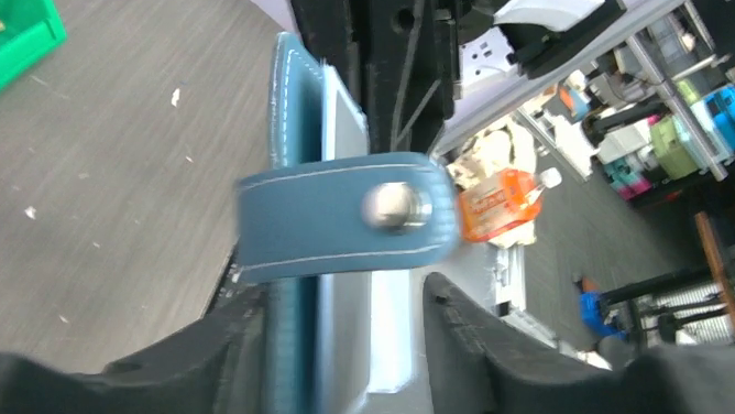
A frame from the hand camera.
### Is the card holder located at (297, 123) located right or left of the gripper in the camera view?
left

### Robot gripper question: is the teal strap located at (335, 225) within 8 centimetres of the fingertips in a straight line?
Yes.

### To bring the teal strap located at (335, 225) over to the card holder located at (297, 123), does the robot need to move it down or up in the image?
up

